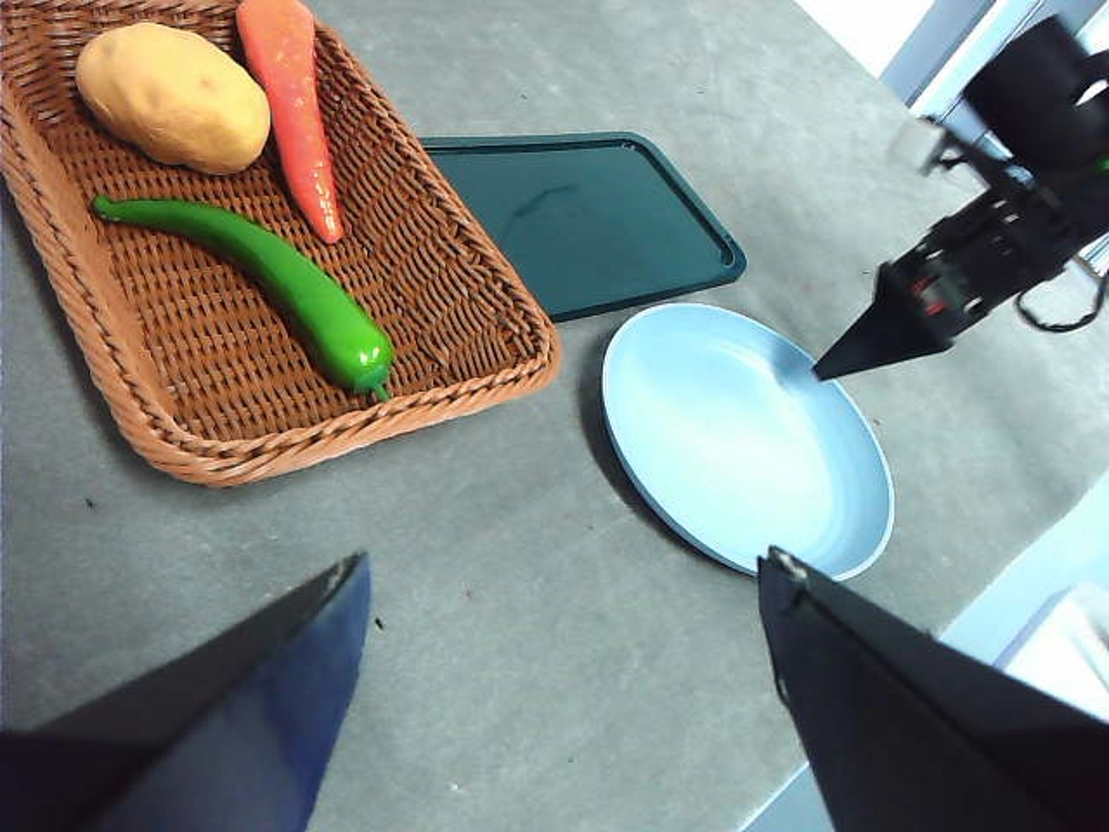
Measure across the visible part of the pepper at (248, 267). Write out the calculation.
True span: about 14.9 cm
Edge pixels: (153, 199), (391, 370)
Span in the image = sqrt((391 - 153)^2 + (370 - 199)^2) = 293 px
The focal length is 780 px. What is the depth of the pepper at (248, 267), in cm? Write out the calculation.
Distance = focal length * true span / span in the image = 780 * 14.9 / 293 = 39.7 cm
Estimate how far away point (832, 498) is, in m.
0.495
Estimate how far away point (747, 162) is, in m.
0.722
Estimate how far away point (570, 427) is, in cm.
44.2
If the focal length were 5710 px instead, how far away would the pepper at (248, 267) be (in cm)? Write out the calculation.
Distance = focal length * true span / span in the image = 5710 * 14.9 / 293 = 290.4 cm
